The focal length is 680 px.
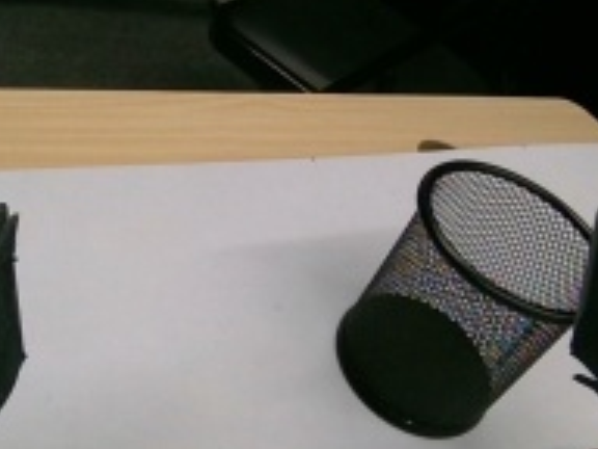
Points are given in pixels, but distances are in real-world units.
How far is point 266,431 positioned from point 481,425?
114 mm

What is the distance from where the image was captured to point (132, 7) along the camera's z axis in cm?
183.7

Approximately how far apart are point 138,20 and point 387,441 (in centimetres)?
168.5

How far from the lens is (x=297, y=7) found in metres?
1.138

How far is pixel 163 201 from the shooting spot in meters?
0.372

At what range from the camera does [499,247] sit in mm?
333

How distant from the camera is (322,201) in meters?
0.422

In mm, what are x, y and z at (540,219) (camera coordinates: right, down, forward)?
(111, -2, 321)

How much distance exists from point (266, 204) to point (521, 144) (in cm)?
30.8

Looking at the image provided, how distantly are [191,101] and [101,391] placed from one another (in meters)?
0.261

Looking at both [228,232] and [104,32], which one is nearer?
[228,232]

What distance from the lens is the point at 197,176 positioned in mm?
397

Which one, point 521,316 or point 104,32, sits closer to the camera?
point 521,316

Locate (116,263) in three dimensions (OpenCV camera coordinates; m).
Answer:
(-0.090, 0.019, 0.328)

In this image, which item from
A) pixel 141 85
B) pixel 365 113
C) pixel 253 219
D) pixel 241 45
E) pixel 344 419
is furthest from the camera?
pixel 141 85

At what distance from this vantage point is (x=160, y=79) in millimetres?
1642

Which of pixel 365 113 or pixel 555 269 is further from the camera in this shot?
pixel 365 113

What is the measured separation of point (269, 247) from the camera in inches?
14.76

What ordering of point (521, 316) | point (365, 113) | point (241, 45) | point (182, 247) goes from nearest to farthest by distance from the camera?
1. point (521, 316)
2. point (182, 247)
3. point (365, 113)
4. point (241, 45)

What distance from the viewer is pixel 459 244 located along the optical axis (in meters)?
0.334

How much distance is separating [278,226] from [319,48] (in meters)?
0.721

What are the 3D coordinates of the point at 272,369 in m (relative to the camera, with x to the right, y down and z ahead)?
(-0.013, 0.068, 0.316)

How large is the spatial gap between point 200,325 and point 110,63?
1.428m
